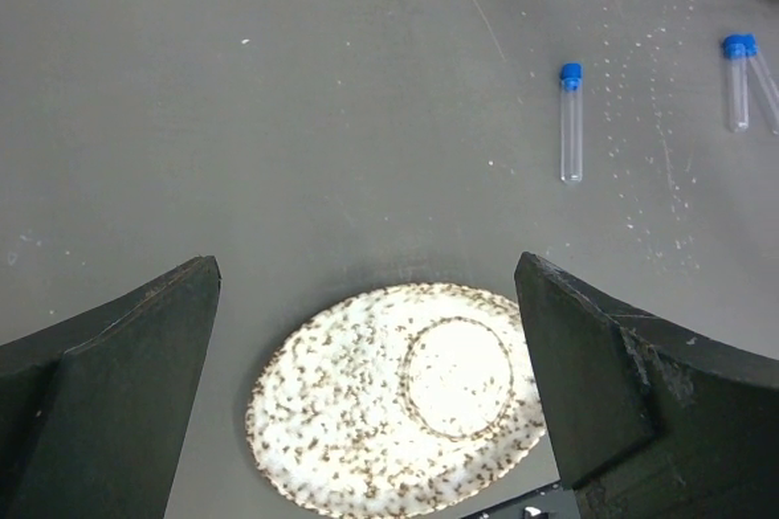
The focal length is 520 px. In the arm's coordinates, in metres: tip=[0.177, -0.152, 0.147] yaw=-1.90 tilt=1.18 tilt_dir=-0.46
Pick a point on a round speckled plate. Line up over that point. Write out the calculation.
Round speckled plate: at (398, 403)
Where the gripper would land: (289, 307)
Error right in the picture ≈ 0.059 m
Error up in the picture ≈ -0.049 m
Picture right, in the arm's axes = (cos(yaw), sin(yaw)) = (cos(-1.90), sin(-1.90)) = (-0.323, -0.946)
Picture up, in the arm's axes = (-sin(yaw), cos(yaw)) = (0.946, -0.323)
Move = error right · picture right + error up · picture up = 0.059 · (-0.323, -0.946) + (-0.049) · (0.946, -0.323) = (-0.065, -0.040) m
New position = tip + move = (0.177, -0.152) + (-0.065, -0.040) = (0.112, -0.192) m
Length of the move = √((-0.065)² + (-0.040)²) = 0.076 m
Lined up before moving (within 0.02 m)? 0.076 ≥ 0.02, so no
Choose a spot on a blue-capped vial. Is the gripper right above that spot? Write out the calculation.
Blue-capped vial: at (571, 72)
Where the gripper would land: (289, 307)
Error right in the picture ≈ 0.188 m
Error up in the picture ≈ 0.166 m
Picture right, in the arm's axes = (cos(yaw), sin(yaw)) = (cos(-1.90), sin(-1.90)) = (-0.323, -0.946)
Picture up, in the arm's axes = (-sin(yaw), cos(yaw)) = (0.946, -0.323)
Move = error right · picture right + error up · picture up = 0.188 · (-0.323, -0.946) + 0.166 · (0.946, -0.323) = (0.096, -0.231) m
New position = tip + move = (0.177, -0.152) + (0.096, -0.231) = (0.273, -0.383) m
Length of the move = √(0.096² + (-0.231)²) = 0.250 m
Lined up (within 0.02 m)? 0.250 ≥ 0.02, so no
